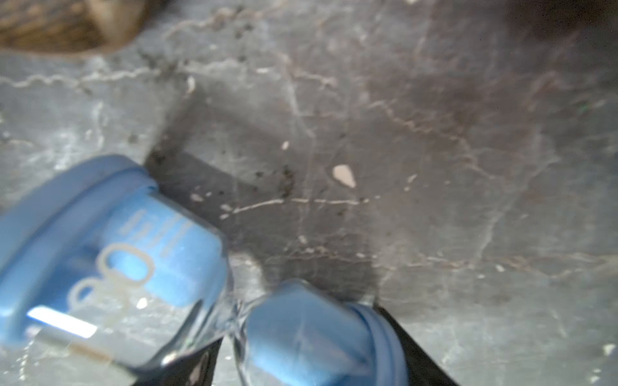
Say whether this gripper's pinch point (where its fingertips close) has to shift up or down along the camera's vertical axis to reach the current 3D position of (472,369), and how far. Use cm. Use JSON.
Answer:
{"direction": "down", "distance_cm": 3.3}

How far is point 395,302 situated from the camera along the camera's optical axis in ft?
0.302

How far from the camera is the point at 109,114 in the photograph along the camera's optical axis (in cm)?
6.3

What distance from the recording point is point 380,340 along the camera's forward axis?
7.0 cm

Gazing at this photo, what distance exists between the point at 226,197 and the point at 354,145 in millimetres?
44

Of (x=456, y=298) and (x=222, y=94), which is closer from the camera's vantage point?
(x=222, y=94)

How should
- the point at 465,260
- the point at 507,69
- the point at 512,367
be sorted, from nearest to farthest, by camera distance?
the point at 507,69
the point at 465,260
the point at 512,367

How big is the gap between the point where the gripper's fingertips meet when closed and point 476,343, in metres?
0.085

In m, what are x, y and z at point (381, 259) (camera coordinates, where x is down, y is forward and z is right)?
(0.024, 0.083, 0.032)

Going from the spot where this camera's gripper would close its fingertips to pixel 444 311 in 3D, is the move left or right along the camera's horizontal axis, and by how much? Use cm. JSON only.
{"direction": "right", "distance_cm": 6.2}

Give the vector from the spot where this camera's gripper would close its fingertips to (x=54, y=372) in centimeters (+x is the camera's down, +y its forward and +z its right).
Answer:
(3.7, 1.7, -12.8)

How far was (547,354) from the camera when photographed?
10.5 centimetres

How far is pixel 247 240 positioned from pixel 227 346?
60 millimetres

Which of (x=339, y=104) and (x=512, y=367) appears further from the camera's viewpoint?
(x=512, y=367)

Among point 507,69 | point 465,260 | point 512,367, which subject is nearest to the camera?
point 507,69

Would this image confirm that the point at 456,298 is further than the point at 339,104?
Yes

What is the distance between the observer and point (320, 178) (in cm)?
7.0

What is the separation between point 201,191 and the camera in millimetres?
72

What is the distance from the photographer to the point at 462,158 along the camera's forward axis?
0.218ft

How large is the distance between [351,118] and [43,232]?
2.98 inches

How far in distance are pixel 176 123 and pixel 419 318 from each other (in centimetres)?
11.9

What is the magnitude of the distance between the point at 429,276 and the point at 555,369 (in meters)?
0.097

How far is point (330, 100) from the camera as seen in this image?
0.060 meters

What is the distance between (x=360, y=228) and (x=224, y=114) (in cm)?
5.7

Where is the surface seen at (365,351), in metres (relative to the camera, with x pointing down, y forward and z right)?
(0.045, 0.067, 0.020)

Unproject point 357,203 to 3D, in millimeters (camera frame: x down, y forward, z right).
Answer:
(3, 73, 20)

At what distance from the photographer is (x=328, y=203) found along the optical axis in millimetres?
73
